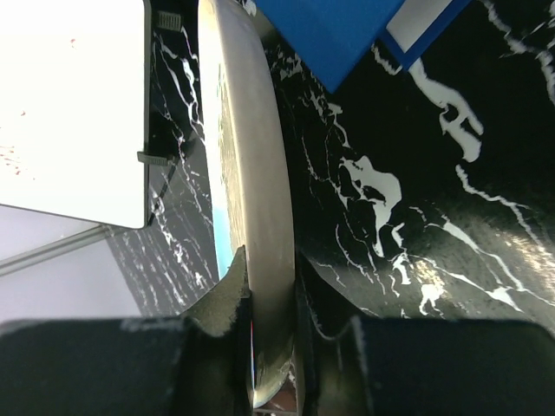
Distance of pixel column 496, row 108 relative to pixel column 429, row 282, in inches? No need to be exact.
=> I'd say 3 in.
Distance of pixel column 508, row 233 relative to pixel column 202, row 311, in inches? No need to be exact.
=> I'd say 5 in.
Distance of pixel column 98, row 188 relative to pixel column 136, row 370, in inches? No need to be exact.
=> I'd say 18 in.
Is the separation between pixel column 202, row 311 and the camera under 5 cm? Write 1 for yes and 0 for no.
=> 0
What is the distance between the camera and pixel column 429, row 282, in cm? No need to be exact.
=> About 17 cm from the camera.
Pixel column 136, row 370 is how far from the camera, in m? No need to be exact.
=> 0.03 m.
